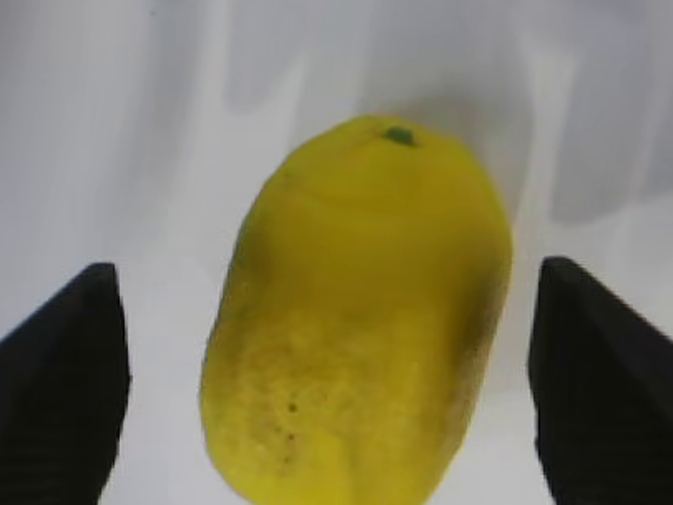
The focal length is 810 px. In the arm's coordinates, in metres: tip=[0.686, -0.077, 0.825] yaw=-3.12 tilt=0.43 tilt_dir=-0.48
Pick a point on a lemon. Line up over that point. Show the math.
Lemon: at (358, 323)
Spot straight below the gripper: (323, 317)
Offset right in the picture ≈ 0.007 m
Offset up in the picture ≈ 0.003 m
Picture right, in the arm's axes = (cos(yaw), sin(yaw)) = (cos(-3.12), sin(-3.12)) = (-1.000, -0.022)
Picture up, in the arm's axes = (-sin(yaw), cos(yaw)) = (0.022, -1.000)
Move = offset right * picture right + offset up * picture up = 0.007 * (-1.000, -0.022) + 0.003 * (0.022, -1.000) = (-0.007, -0.003) m
Goal = tip + move = (0.686, -0.077) + (-0.007, -0.003) = (0.679, -0.080) m
Length of the move = sqrt((-0.007)^2 + (-0.003)^2) = 0.008 m
Lined up to begin with (within 0.02 m)? 0.008 < 0.02, so yes
